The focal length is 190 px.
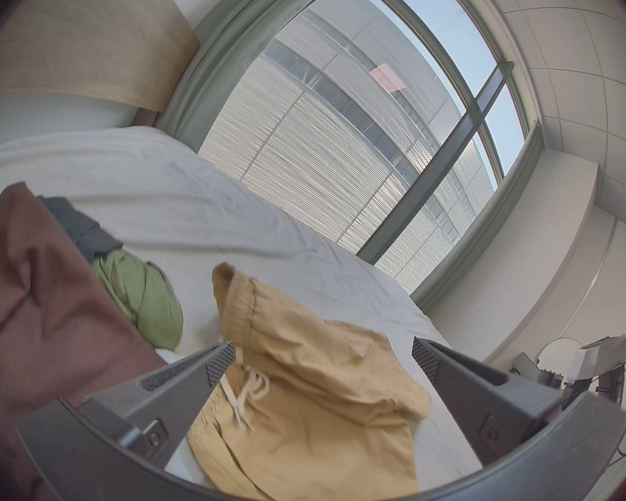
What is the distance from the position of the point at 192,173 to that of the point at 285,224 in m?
0.416

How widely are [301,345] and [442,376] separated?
0.151 meters

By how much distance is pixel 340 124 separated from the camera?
103.8cm

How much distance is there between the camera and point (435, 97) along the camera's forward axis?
3.422 feet

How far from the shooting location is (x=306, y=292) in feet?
1.491

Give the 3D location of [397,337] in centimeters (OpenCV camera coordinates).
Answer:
(27.7, 29.0, 56.9)

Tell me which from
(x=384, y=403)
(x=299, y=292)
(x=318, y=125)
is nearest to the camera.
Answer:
(x=384, y=403)

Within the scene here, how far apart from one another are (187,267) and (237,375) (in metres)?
0.186

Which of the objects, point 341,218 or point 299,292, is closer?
point 299,292

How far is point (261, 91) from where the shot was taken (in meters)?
0.844

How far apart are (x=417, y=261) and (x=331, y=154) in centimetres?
124.2

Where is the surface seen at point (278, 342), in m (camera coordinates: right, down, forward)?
(-0.035, 0.091, 0.178)

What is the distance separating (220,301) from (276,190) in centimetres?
103.6

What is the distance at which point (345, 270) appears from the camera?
2.728ft

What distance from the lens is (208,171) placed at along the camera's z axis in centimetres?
71.4

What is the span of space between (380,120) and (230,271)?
4.406 feet

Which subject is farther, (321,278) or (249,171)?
(249,171)

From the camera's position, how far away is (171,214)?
0.337 meters

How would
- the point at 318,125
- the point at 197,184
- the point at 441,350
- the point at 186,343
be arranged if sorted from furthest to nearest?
1. the point at 318,125
2. the point at 197,184
3. the point at 186,343
4. the point at 441,350

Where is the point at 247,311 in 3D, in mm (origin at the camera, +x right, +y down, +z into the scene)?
(-64, 60, 179)

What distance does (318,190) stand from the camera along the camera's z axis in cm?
120.4

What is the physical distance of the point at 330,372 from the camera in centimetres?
19.0

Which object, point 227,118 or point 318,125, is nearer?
point 227,118
